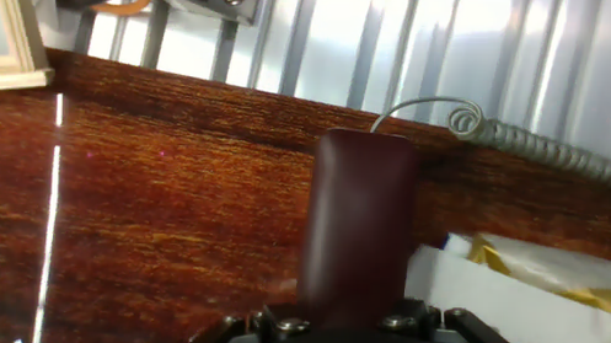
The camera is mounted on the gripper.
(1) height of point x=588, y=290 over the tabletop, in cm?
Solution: 8.3
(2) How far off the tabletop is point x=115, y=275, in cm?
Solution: 0.0
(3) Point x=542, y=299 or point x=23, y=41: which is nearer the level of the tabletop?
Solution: point x=23, y=41
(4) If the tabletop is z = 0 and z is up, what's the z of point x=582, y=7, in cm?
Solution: 0.0
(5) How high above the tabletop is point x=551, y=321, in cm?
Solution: 8.5
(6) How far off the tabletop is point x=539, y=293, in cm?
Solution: 8.1
